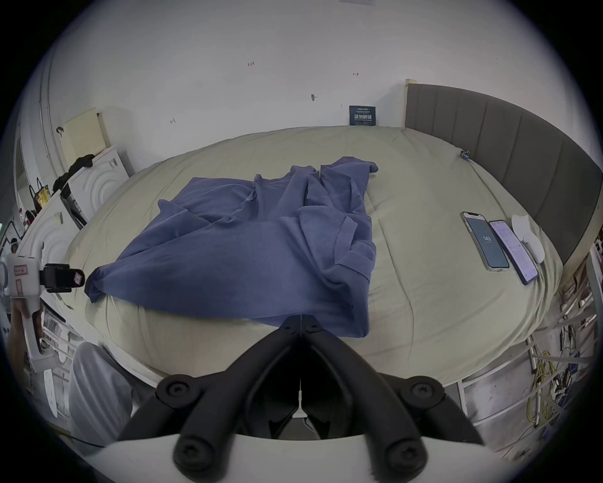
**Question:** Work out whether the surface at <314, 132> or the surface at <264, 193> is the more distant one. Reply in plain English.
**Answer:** Between the surface at <314, 132> and the surface at <264, 193>, the more distant from the lens is the surface at <314, 132>.

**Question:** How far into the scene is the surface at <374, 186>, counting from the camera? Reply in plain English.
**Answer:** The surface at <374, 186> appears at a camera distance of 13.8 in.

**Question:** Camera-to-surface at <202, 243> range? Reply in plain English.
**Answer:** The range from the camera to the surface at <202, 243> is 10.0 in.

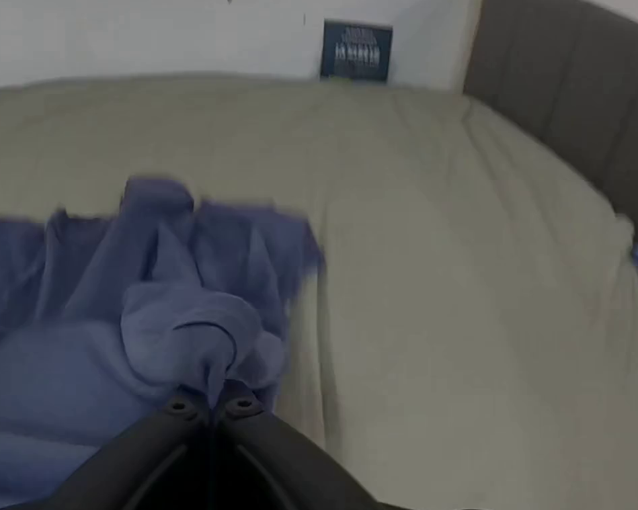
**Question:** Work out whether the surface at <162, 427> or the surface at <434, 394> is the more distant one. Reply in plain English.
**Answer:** Between the surface at <162, 427> and the surface at <434, 394>, the more distant from the lens is the surface at <434, 394>.

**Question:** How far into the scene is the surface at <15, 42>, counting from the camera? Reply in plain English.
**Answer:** The surface at <15, 42> appears at a camera distance of 23.5 in.

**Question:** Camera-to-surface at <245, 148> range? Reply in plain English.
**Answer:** The range from the camera to the surface at <245, 148> is 19.4 in.

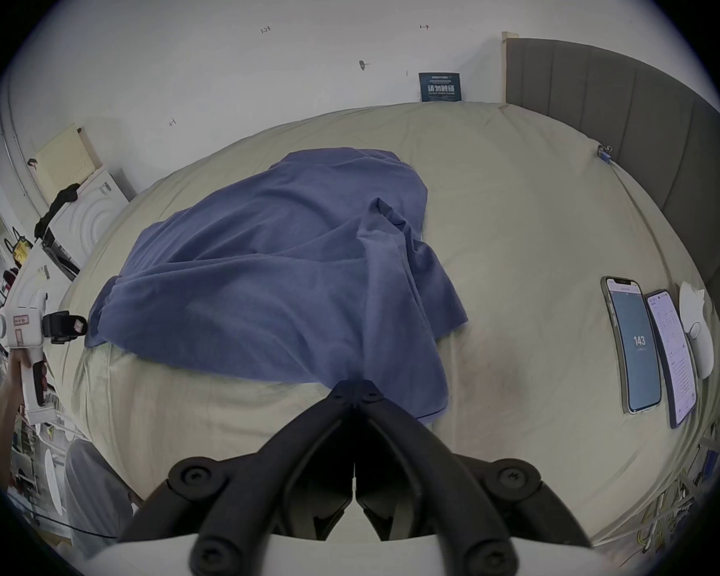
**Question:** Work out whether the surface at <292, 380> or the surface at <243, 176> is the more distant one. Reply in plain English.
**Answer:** Between the surface at <292, 380> and the surface at <243, 176>, the more distant from the lens is the surface at <243, 176>.

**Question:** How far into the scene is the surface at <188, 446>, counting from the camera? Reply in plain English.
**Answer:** The surface at <188, 446> appears at a camera distance of 5.8 in.

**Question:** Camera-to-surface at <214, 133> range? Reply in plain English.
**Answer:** The range from the camera to the surface at <214, 133> is 31.9 in.

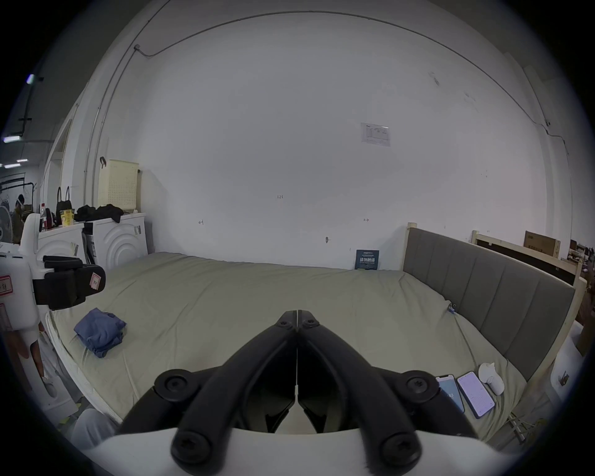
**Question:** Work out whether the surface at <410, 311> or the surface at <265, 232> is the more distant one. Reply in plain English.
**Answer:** Between the surface at <410, 311> and the surface at <265, 232>, the more distant from the lens is the surface at <265, 232>.

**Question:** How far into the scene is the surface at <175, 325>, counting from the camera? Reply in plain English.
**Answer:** The surface at <175, 325> appears at a camera distance of 18.4 in.

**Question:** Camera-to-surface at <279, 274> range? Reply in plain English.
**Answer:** The range from the camera to the surface at <279, 274> is 39.7 in.

